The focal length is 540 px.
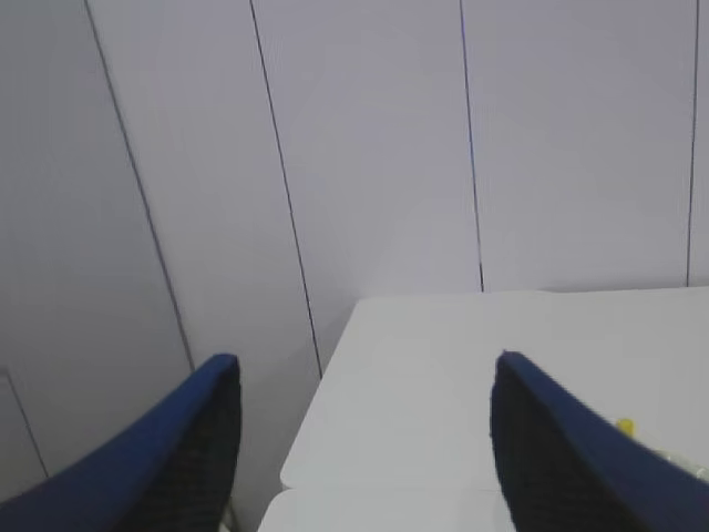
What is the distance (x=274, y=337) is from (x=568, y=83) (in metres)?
0.848

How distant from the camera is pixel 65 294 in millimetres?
1044

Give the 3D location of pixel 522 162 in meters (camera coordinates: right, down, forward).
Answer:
(0.330, -0.169, 1.077)

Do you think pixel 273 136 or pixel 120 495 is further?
pixel 273 136

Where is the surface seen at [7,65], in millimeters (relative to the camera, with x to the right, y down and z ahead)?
(-595, -312, 940)

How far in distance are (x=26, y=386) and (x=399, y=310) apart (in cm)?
70.4

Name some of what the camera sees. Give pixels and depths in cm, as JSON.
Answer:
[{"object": "white panelled wall", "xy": [366, 144], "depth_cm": 112.0}]

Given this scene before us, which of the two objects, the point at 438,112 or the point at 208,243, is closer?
the point at 438,112

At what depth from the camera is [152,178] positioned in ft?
4.058

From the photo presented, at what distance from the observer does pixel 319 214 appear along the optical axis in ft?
3.919

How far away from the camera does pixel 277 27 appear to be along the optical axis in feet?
3.519

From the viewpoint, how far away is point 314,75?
109.1 centimetres

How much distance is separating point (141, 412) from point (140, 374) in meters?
0.086

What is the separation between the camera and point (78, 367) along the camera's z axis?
3.507 feet

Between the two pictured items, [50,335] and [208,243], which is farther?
[208,243]

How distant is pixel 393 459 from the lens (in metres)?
0.715

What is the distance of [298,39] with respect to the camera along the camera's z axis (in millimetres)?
1073

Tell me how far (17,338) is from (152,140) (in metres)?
0.488
